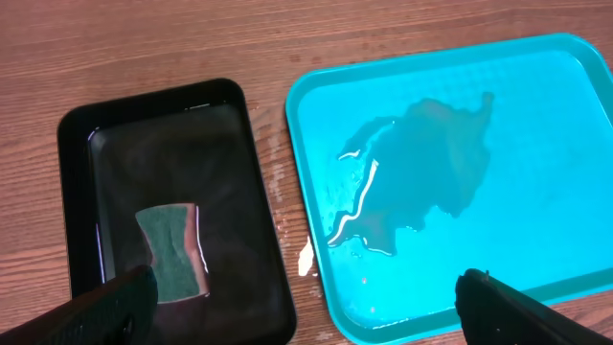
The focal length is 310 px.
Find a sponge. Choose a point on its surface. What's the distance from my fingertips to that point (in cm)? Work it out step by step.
Where the fingertips would meet: pixel (304, 283), depth ≈ 9.5 cm
Sponge: pixel (170, 251), depth ≈ 29.5 cm
Ahead = object depth − fingertip depth = 29.5 − 9.5 = 20.0 cm
Right of the fingertips ≈ -13.0 cm
Down from the fingertips ≈ 4.0 cm
Straight-line distance = √(ahead² + right² + down²) = √(20.0² + (-13.0)² + 4.0²) = 24.2 cm
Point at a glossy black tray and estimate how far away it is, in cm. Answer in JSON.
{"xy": [77, 240], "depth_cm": 29.1}
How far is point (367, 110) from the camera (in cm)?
37.2
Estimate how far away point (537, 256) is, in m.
0.340
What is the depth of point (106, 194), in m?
0.330
